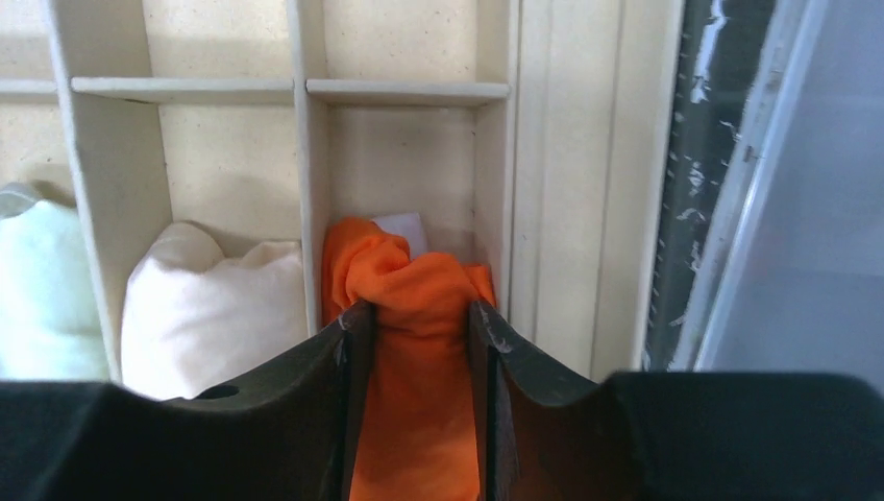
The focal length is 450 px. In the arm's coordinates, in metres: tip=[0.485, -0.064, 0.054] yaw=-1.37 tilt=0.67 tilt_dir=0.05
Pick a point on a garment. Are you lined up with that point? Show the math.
Garment: pixel (216, 310)
Where the gripper would land, going straight down: (419, 308)
Error right in the picture ≈ -0.060 m
Error up in the picture ≈ 0.005 m
Picture right, in the arm's axes = (cos(yaw), sin(yaw)) = (cos(-1.37), sin(-1.37)) = (0.199, -0.980)
Picture up, in the arm's axes = (-sin(yaw), cos(yaw)) = (0.980, 0.199)
Move = error right × picture right + error up × picture up = -0.060 × (0.199, -0.980) + 0.005 × (0.980, 0.199) = (-0.007, 0.060) m
New position = tip + move = (0.485, -0.064) + (-0.007, 0.060) = (0.478, -0.004) m
Distance to move = √((-0.007)² + 0.060²) = 0.060 m
Lined up (within 0.02 m)? 0.060 ≥ 0.02, so no
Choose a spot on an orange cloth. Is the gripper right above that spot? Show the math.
Orange cloth: pixel (415, 454)
Where the gripper would land, going straight down: (419, 308)
Error right in the picture ≈ -0.002 m
Error up in the picture ≈ -0.045 m
Picture right, in the arm's axes = (cos(yaw), sin(yaw)) = (cos(-1.37), sin(-1.37)) = (0.199, -0.980)
Picture up, in the arm's axes = (-sin(yaw), cos(yaw)) = (0.980, 0.199)
Move = error right × picture right + error up × picture up = -0.002 × (0.199, -0.980) + (-0.045) × (0.980, 0.199) = (-0.044, -0.007) m
New position = tip + move = (0.485, -0.064) + (-0.044, -0.007) = (0.441, -0.071) m
Distance to move = √((-0.044)² + (-0.007)²) = 0.045 m
Lined up (within 0.02 m)? 0.045 ≥ 0.02, so no
